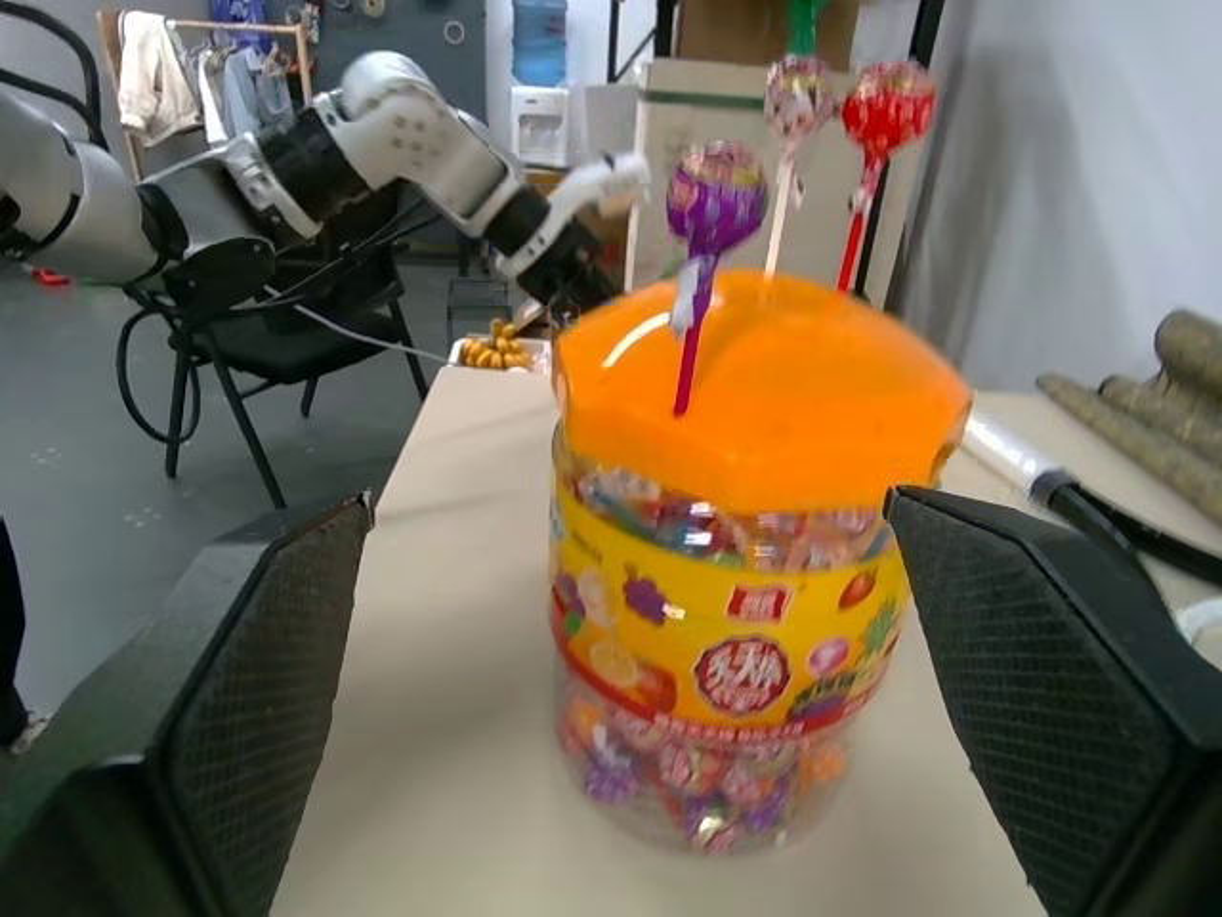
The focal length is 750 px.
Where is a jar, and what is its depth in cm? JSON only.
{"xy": [732, 587], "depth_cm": 24.1}
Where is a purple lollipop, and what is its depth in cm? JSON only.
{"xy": [718, 186], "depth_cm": 19.1}
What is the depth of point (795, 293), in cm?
27.7
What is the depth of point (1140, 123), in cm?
87.2
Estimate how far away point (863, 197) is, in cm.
27.5
